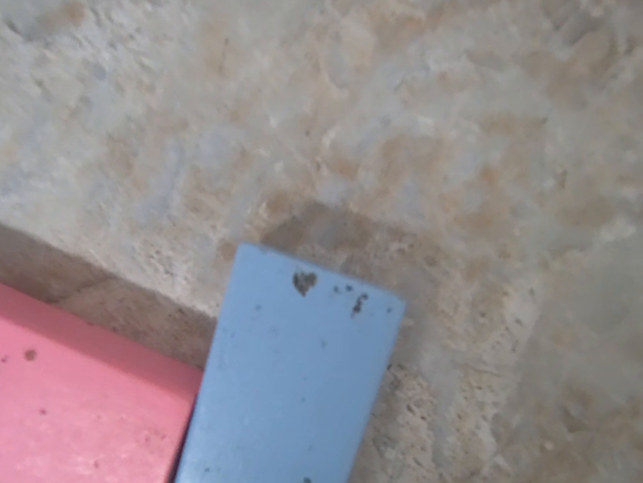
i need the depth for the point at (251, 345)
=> 7.7 centimeters
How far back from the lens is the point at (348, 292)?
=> 7.6 centimeters
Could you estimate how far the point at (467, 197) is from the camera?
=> 9.0 centimeters
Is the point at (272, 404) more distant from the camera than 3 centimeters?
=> yes
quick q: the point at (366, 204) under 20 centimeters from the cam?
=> yes
